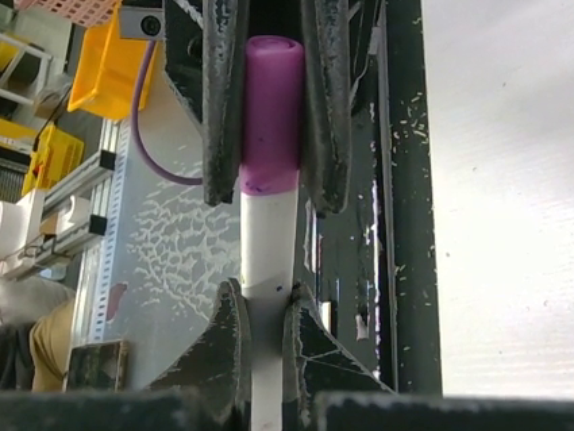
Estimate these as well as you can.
Query: Depth comparison between the spot at 492,324 and the purple pen cap located at 269,108: which is farther? Use a full sentence.
Result: In terms of distance to the camera, between the spot at 492,324 and the purple pen cap located at 269,108 the larger belongs to the spot at 492,324.
Query: does the camera sit more than 10 inches from the white marker located at 265,269
Reply YES or NO.
Result: NO
Query: What distance separates the spot at 493,318 from the camera? Use a full sentence.
Result: The spot at 493,318 is at a depth of 12.5 inches.
Query: how far past the spot at 538,120 is the spot at 27,374, depth-wise
Use a full sentence.
Result: From the camera, the spot at 27,374 is more distant than the spot at 538,120 by 25.7 inches.
Query: I want the one farther from the camera, the spot at 496,80 or the spot at 320,103. Use a full sentence.
Result: Comparing the spot at 496,80 with the spot at 320,103, the object at greater depth is the spot at 496,80.
Query: What's the camera's distance to the spot at 130,292? Use a full sentence.
Result: The depth of the spot at 130,292 is 26.6 inches.
